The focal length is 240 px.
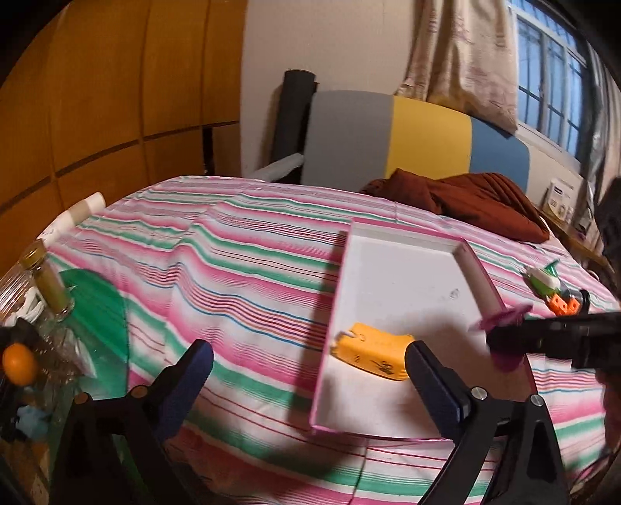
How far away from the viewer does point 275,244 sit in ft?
1.100

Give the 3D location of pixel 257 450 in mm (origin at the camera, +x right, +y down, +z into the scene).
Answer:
(-34, 118, 123)

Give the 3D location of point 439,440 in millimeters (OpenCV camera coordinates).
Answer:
(80, 102, 101)

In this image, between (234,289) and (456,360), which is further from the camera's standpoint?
(234,289)

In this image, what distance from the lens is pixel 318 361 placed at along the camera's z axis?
0.184 m

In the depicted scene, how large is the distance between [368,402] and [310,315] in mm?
101

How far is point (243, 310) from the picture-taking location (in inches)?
8.85

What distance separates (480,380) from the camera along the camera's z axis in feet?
0.512

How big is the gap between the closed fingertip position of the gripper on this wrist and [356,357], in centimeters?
6.1

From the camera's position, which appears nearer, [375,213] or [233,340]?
[233,340]

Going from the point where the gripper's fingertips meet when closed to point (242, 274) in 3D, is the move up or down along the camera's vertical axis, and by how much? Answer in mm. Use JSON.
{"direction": "up", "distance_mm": 32}

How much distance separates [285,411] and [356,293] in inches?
5.66

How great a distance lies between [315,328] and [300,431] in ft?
0.321

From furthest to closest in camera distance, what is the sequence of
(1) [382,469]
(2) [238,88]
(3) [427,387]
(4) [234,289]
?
(2) [238,88], (4) [234,289], (1) [382,469], (3) [427,387]

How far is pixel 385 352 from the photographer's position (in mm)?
159

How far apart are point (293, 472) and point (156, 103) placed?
42.27 inches

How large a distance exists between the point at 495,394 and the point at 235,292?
280 mm

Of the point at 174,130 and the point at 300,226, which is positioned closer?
the point at 300,226

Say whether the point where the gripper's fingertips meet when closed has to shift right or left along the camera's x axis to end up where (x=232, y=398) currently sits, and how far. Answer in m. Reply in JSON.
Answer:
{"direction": "left", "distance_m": 0.055}

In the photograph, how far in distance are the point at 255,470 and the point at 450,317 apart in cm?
23.0

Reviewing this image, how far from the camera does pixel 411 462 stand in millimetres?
111

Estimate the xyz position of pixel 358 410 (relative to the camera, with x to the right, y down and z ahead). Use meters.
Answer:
(0.036, 0.099, 0.147)

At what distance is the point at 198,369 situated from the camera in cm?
9.0

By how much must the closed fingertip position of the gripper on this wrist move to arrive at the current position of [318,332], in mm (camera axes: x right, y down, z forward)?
(10, 20, 80)

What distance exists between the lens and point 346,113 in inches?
34.70

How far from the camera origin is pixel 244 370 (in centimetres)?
17.2

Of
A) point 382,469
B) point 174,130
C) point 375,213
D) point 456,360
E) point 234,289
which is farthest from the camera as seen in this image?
point 174,130
